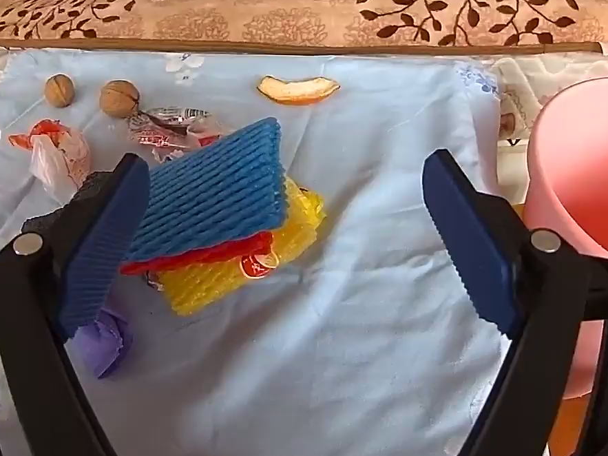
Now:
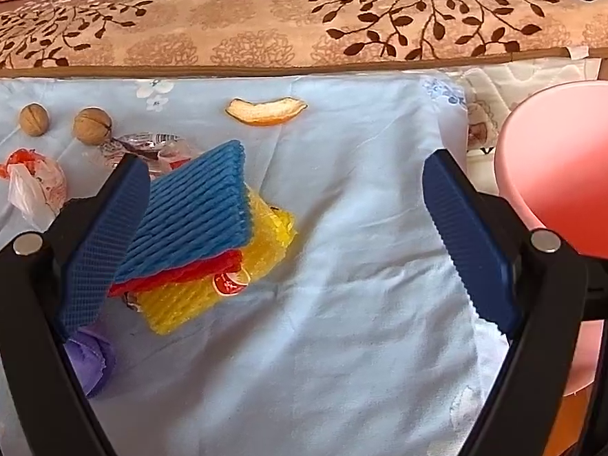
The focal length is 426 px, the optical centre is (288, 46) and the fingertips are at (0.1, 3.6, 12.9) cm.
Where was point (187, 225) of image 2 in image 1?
[218, 204]
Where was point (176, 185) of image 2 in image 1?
[207, 162]
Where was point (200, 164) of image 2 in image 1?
[234, 141]
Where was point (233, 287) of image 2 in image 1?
[260, 270]
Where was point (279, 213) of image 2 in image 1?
[308, 195]
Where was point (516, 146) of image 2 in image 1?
[549, 139]
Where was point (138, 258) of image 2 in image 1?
[164, 237]
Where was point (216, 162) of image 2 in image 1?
[251, 140]
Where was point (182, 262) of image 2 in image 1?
[211, 242]
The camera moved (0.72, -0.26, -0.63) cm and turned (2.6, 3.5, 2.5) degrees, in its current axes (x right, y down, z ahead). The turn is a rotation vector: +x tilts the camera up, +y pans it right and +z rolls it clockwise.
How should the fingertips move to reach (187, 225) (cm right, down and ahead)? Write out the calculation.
Same point in image 1: (218, 204)
Lens distortion: too large to triangulate
Depth ~ 16.5 cm
Right of the camera ~ -4.3 cm
Down from the camera ~ 7.6 cm
From the fingertips = (right, down, depth) - fingertips = (-4.3, 7.6, 16.5) - (0.1, 3.6, 12.9) = (-4.4, 4.0, 3.6) cm
Would the fingertips close on that exact spot? no
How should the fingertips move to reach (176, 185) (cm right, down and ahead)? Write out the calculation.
Same point in image 1: (207, 162)
Lens distortion: small
With the camera's turn undone = (207, 162) rotated by (-2.6, -3.5, -2.5) degrees = (184, 189)
Disparity in x = 184 - 176 = 8 px, too small to triangulate
Depth ~ 18.5 cm
Right of the camera ~ -5.2 cm
Down from the camera ~ 6.4 cm
From the fingertips = (right, down, depth) - fingertips = (-5.2, 6.4, 18.5) - (0.1, 3.6, 12.9) = (-5.3, 2.8, 5.6) cm
Would the fingertips close on that exact spot? no
